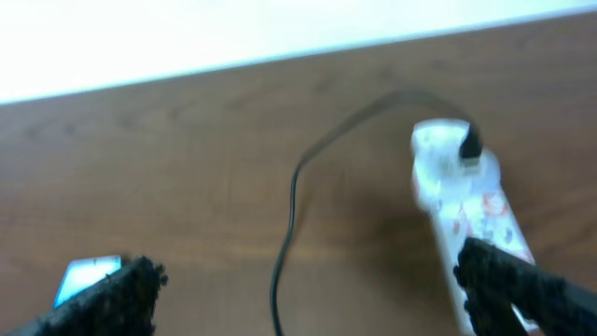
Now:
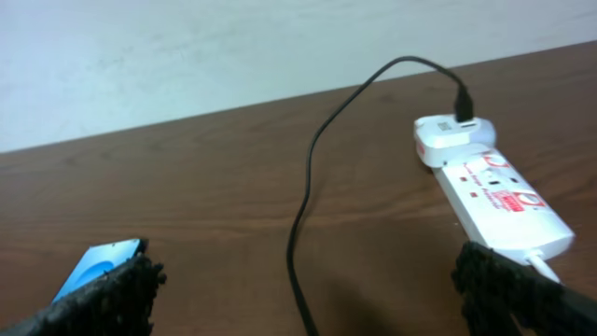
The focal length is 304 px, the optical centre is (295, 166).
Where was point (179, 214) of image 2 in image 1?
[158, 226]
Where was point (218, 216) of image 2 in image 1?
[199, 233]
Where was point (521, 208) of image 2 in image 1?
hidden
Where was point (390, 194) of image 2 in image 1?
[379, 224]
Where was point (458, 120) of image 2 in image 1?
[462, 158]
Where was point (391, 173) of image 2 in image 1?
[382, 193]
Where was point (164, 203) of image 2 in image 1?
[141, 210]
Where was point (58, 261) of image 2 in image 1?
[38, 277]
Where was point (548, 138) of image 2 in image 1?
[555, 161]
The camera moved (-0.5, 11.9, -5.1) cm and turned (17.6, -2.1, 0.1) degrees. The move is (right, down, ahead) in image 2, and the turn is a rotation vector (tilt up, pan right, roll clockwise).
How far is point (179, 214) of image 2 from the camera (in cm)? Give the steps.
In image 1: (158, 226)
Lens distortion: small
With the camera's turn undone = (158, 226) rotated by (-17.6, 2.1, -0.1) degrees = (156, 331)
Parallax in y = 331 − 214 = 117 px
Pixels from centre = 331 − 166 = 165 px
Depth = (focal length × move down − pixels from centre × move ahead) ÷ parallax = (304 × 11.9 − 165 × (-5.1)) ÷ 117 = (3617.6 − (-841.5)) ÷ 117 = 4459.1 ÷ 117 = 38.1 cm
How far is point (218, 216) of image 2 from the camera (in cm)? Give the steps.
In image 1: (199, 233)
Lens distortion: small
With the camera's turn undone = (199, 233) rotated by (-17.6, 2.1, -0.1) degrees = (200, 340)
Parallax in y = 340 − 216 = 124 px
Pixels from centre = 340 − 166 = 174 px
Depth = (focal length × move down − pixels from centre × move ahead) ÷ parallax = (304 × 11.9 − 174 × (-5.1)) ÷ 124 = (3617.6 − (-887.4)) ÷ 124 = 4505 ÷ 124 = 36.3 cm
